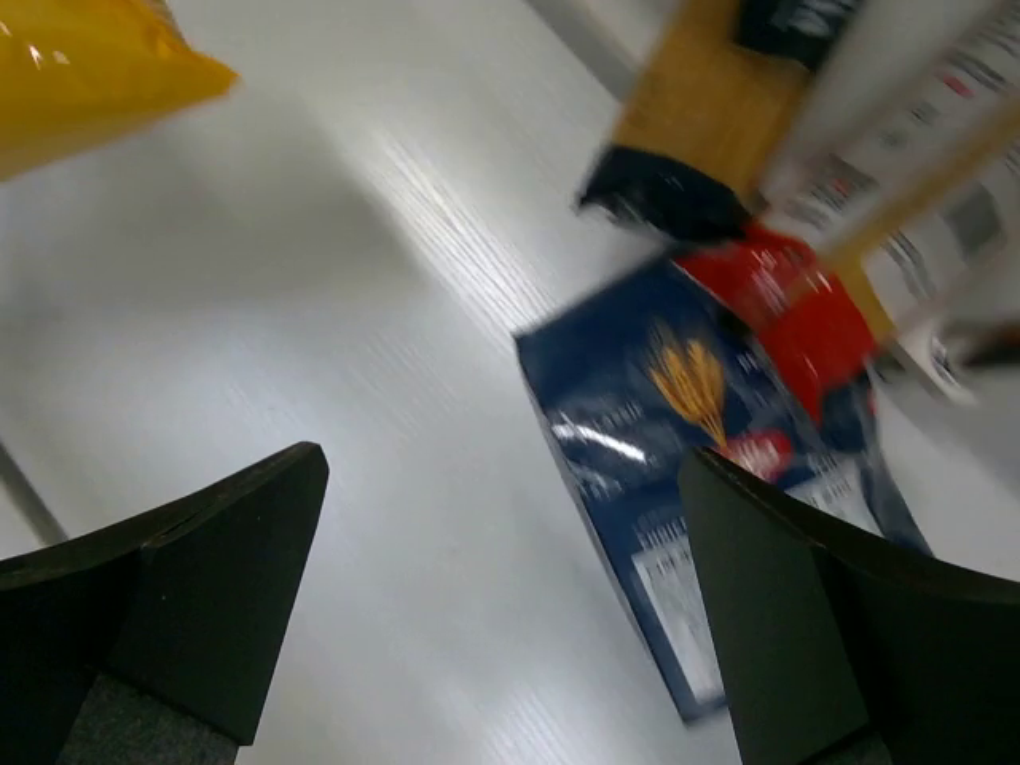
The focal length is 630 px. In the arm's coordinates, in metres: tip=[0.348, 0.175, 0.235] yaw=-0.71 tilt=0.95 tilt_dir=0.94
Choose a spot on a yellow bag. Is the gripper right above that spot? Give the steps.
Yellow bag: at (93, 70)
Going straight down, the gripper lands at: (546, 441)
Offset right in the picture: about -0.138 m
Offset up in the picture: about 0.121 m
Picture right, in the arm's axes = (cos(yaw), sin(yaw)) = (cos(-0.71), sin(-0.71)) = (0.758, -0.652)
Picture up, in the arm's axes = (-sin(yaw), cos(yaw)) = (0.652, 0.758)
Move = offset right * picture right + offset up * picture up = -0.138 * (0.758, -0.652) + 0.121 * (0.652, 0.758) = (-0.026, 0.182) m
Target = tip + move = (0.348, 0.175) + (-0.026, 0.182) = (0.322, 0.357) m
Distance to move = sqrt((-0.026)^2 + 0.182^2) = 0.184 m
Lined up (within 0.02 m)? 0.184 >= 0.02, so no
